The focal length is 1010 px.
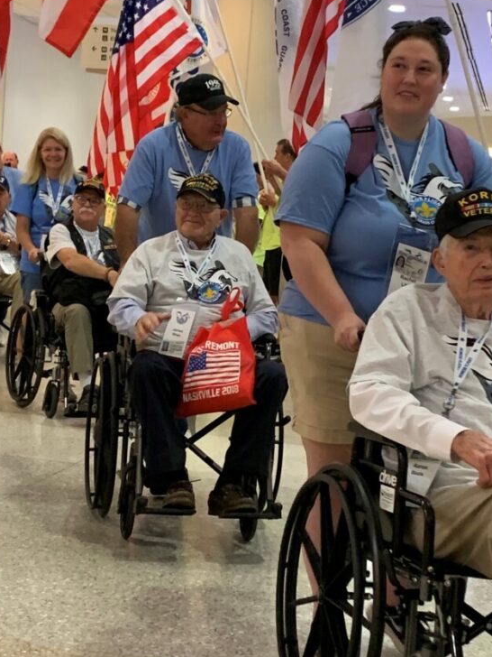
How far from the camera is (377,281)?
244cm

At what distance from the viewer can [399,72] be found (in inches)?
94.7

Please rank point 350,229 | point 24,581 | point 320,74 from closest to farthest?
point 350,229
point 24,581
point 320,74

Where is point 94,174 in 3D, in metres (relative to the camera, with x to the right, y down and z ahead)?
(-1.28, -1.30, 8.55)

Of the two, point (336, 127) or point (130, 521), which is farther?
point (130, 521)

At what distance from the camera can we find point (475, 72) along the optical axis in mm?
18326

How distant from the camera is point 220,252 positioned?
354 cm

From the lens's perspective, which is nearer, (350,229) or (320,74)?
(350,229)

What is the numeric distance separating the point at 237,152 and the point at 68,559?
1.69 meters

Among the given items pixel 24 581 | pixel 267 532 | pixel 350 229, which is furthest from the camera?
pixel 267 532

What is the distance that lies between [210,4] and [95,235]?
244 centimetres

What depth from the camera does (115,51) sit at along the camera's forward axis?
7.02 metres

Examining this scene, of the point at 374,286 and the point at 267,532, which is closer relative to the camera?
the point at 374,286

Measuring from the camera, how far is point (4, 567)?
2997mm

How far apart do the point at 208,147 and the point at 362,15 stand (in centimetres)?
136

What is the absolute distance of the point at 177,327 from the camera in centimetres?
328

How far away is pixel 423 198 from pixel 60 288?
315 centimetres

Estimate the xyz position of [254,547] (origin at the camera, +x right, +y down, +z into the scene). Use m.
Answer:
(0.03, 0.74, 3.44)

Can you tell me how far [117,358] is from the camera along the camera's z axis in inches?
140

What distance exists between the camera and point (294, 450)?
16.8ft

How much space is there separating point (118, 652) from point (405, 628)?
84cm

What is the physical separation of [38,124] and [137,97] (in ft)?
38.6

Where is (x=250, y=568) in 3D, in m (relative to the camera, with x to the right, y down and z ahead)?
(0.01, 0.76, 3.21)
